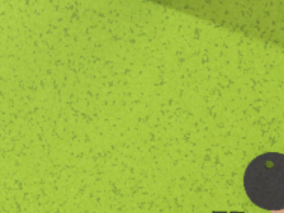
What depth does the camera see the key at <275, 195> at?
15.0 centimeters
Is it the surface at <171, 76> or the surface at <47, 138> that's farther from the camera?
the surface at <47, 138>
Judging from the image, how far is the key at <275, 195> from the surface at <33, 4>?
15.2 centimeters
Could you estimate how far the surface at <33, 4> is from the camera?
19.9 centimeters
